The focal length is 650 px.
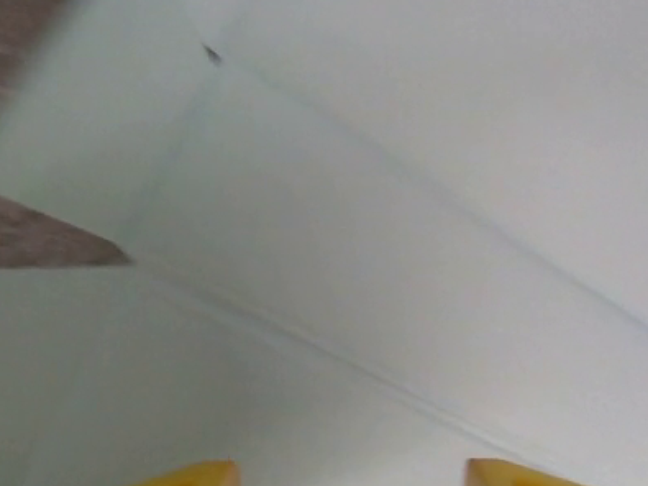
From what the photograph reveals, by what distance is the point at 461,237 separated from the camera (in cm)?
14.1

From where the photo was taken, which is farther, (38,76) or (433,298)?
(433,298)

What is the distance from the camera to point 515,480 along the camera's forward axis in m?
0.080

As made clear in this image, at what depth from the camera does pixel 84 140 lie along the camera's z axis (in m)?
0.115

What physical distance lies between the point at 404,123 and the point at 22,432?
0.094 m

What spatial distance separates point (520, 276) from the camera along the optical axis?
0.480 ft

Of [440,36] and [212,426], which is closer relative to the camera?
[212,426]

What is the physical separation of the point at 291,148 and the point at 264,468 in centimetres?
6.2

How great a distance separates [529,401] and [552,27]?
88 millimetres

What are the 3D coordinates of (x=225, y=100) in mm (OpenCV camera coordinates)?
(-19, -27, 124)

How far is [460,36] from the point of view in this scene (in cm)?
14.4

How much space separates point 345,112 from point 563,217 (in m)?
0.059

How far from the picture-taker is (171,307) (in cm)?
11.9

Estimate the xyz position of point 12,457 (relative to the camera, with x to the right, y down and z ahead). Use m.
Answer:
(-0.052, 0.036, 0.108)

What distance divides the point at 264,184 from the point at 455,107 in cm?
4.7

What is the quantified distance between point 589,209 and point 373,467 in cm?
8.0

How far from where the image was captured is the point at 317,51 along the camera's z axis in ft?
0.431

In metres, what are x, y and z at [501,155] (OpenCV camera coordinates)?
(0.040, -0.020, 0.146)

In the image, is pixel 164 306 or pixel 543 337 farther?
pixel 543 337

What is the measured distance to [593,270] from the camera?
154 mm

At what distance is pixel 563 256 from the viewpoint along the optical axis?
0.151m
